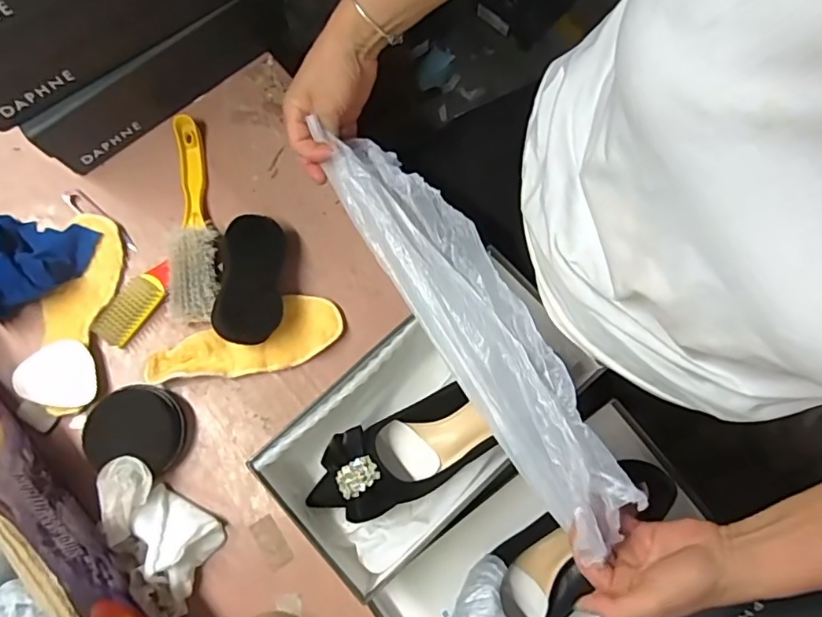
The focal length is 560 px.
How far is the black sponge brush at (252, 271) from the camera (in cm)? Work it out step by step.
Edge pixels: (261, 215), (243, 344)
True size parallel to the image plane ≈ 13.5 cm
Apparent size = √((261 - 243)² + (344 - 215)²) = 130 px
Depth = focal length · true size / apparent size = 560 · 13.5 / 130 = 58.2 cm
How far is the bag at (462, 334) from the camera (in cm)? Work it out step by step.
Edge pixels: (310, 116), (603, 559)
True size parallel to the image plane ≈ 45.0 cm
Apparent size = √((603 - 310)² + (559 - 116)²) = 531 px
Depth = focal length · true size / apparent size = 560 · 45.0 / 531 = 47.5 cm
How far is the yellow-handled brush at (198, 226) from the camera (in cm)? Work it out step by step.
Edge pixels: (191, 116), (190, 323)
True size parallel to the image plane ≈ 22.2 cm
Apparent size = √((191 - 190)² + (323 - 116)²) = 207 px
Depth = focal length · true size / apparent size = 560 · 22.2 / 207 = 60.1 cm
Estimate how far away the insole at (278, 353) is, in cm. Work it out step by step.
Edge pixels: (146, 382), (337, 304)
True size parallel to the image plane ≈ 21.3 cm
Apparent size = √((337 - 146)² + (382 - 304)²) = 206 px
Depth = focal length · true size / apparent size = 560 · 21.3 / 206 = 57.9 cm
